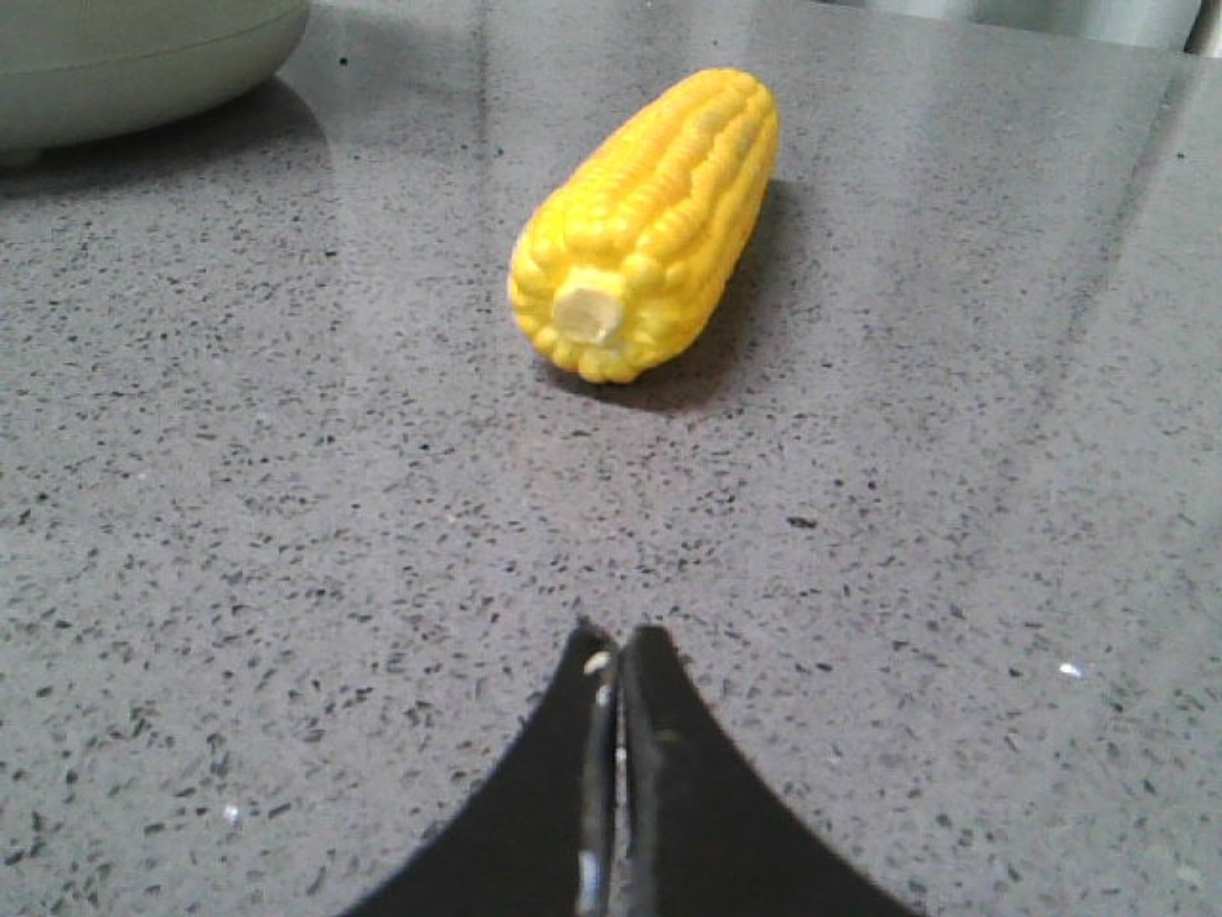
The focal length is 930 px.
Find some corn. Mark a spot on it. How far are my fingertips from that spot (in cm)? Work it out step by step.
Where the fingertips would meet: pixel (624, 692), depth ≈ 11.7 cm
Corn: pixel (621, 266), depth ≈ 20.5 cm
Forward = object depth - fingertip depth = 20.5 - 11.7 = 8.8 cm
Right of the fingertips ≈ 0.0 cm
Down from the fingertips ≈ -7.0 cm
Straight-line distance = √(forward² + right² + down²) = √(8.8² + 0.0² + (-7.0)²) = 11.2 cm
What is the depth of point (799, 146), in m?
0.38
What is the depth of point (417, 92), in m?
0.40
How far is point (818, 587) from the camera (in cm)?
18.5
